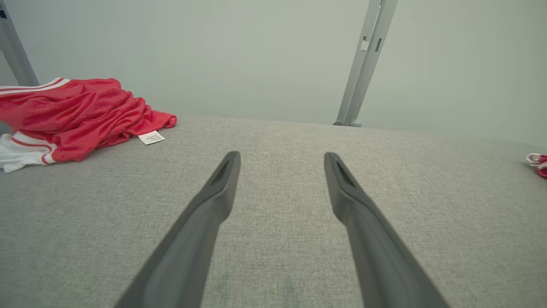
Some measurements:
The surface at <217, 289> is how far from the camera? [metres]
About 0.150 m
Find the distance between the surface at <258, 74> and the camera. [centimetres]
About 61.6 cm
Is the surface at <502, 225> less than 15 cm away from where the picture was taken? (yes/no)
No
